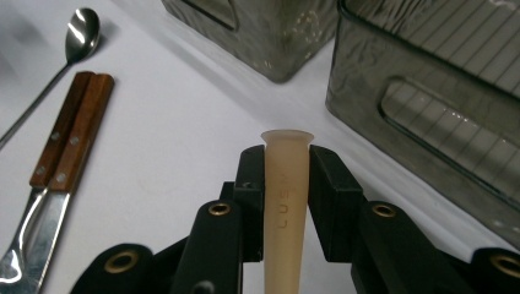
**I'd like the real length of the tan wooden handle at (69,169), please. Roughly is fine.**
0.09 meters

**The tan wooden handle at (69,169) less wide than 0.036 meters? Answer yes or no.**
Yes

